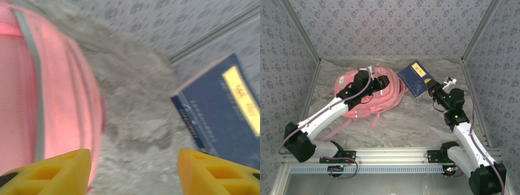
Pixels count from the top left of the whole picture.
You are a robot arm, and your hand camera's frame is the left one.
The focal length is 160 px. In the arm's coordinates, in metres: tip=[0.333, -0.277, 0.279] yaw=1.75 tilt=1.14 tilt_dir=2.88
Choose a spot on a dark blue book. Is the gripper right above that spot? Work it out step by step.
Dark blue book: at (227, 113)
Where the gripper would land: (27, 176)
Error right in the picture ~ 0.128 m
Error up in the picture ~ 0.059 m
Picture right, in the arm's axes = (cos(yaw), sin(yaw)) = (cos(1.75), sin(1.75)) = (-0.178, 0.984)
Picture up, in the arm's axes = (-sin(yaw), cos(yaw)) = (-0.984, -0.178)
Move = error right * picture right + error up * picture up = 0.128 * (-0.178, 0.984) + 0.059 * (-0.984, -0.178) = (-0.081, 0.115) m
Target = tip + move = (0.333, -0.277) + (-0.081, 0.115) = (0.252, -0.162) m
Distance to move = sqrt((-0.081)**2 + 0.115**2) = 0.141 m
Lined up (within 0.02 m)? 0.141 >= 0.02, so no
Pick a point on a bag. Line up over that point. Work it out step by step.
Bag: at (24, 101)
Where the gripper would land: (27, 176)
Error right in the picture ~ -0.053 m
Error up in the picture ~ 0.060 m
Picture right, in the arm's axes = (cos(yaw), sin(yaw)) = (cos(1.75), sin(1.75)) = (-0.178, 0.984)
Picture up, in the arm's axes = (-sin(yaw), cos(yaw)) = (-0.984, -0.178)
Move = error right * picture right + error up * picture up = -0.053 * (-0.178, 0.984) + 0.060 * (-0.984, -0.178) = (-0.050, -0.063) m
Target = tip + move = (0.333, -0.277) + (-0.050, -0.063) = (0.283, -0.340) m
Distance to move = sqrt((-0.050)**2 + (-0.063)**2) = 0.080 m
Lined up before moving (within 0.02 m)? 0.080 >= 0.02, so no
